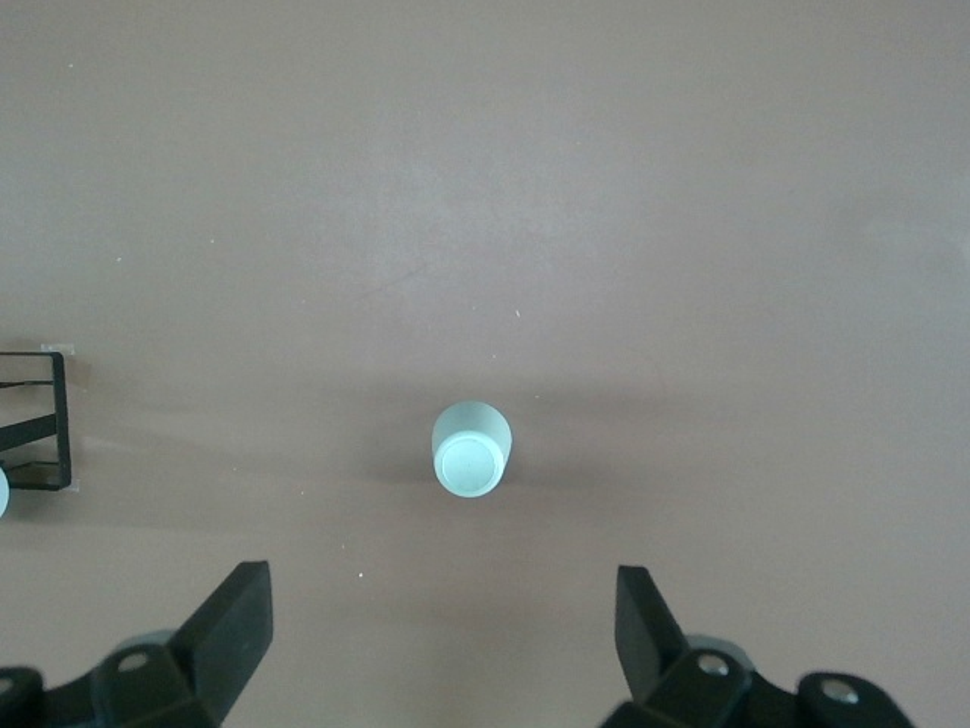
### Determine if the end effector, advanced 14 cm along its pointing direction, would still be short of the blue cup at (x=473, y=433).
yes

### Sighting down the gripper, is the blue cup at (x=473, y=433) within 2 cm of that line?
no

